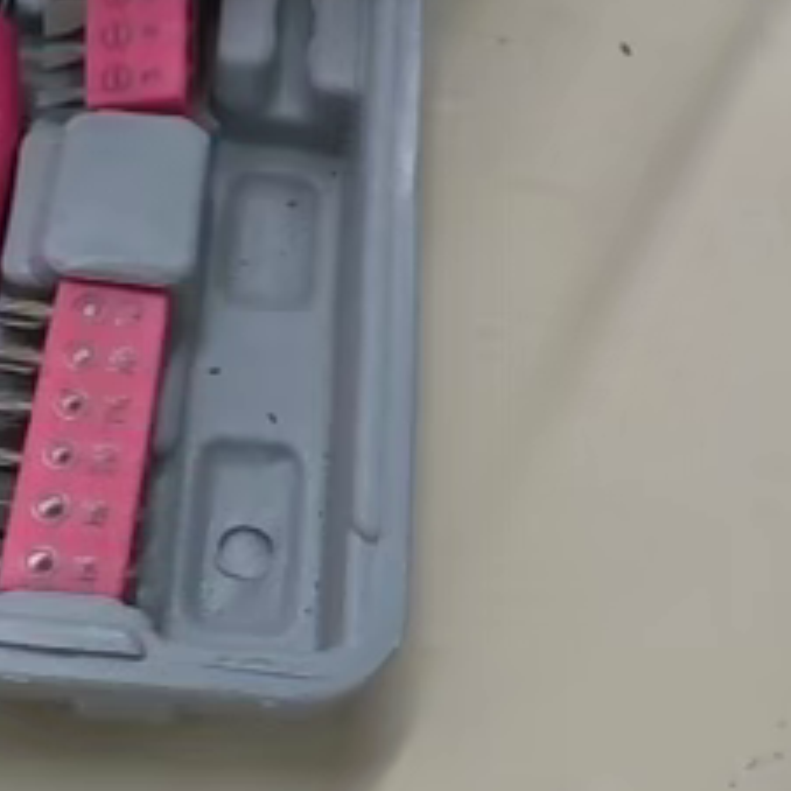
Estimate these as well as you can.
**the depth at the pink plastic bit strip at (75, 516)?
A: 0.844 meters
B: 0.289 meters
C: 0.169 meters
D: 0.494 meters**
C

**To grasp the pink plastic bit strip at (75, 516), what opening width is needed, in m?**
0.016 meters

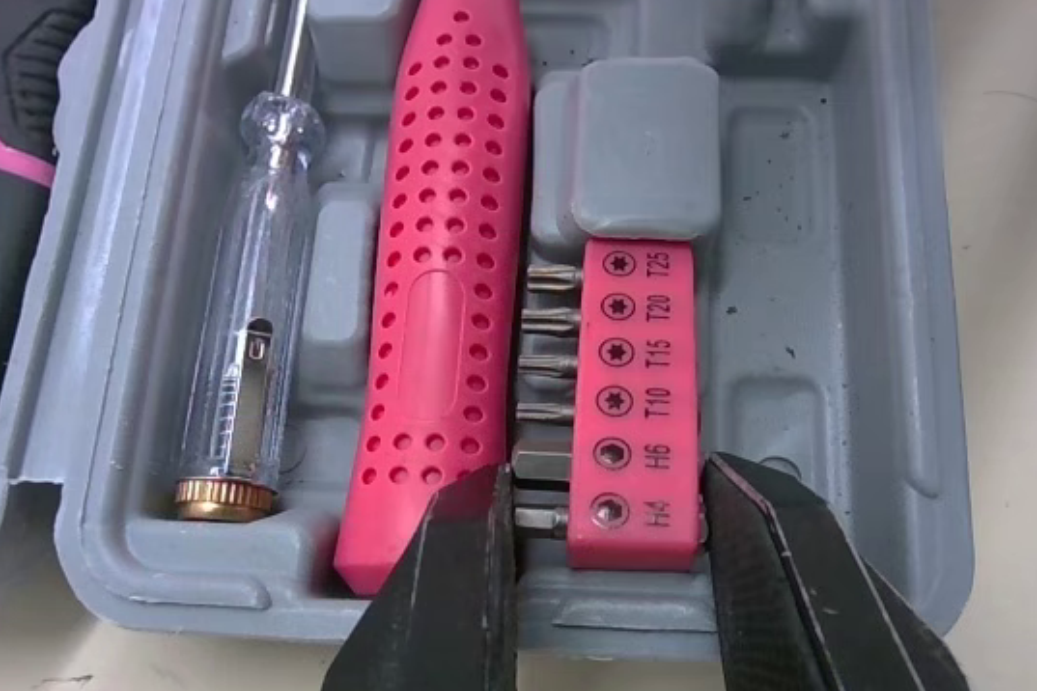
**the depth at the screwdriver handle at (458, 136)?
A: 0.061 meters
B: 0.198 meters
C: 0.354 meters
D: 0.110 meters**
D

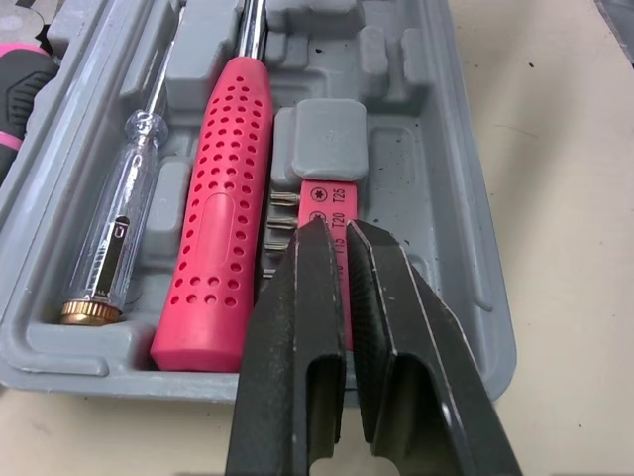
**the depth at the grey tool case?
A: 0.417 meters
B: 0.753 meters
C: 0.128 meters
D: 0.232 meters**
C

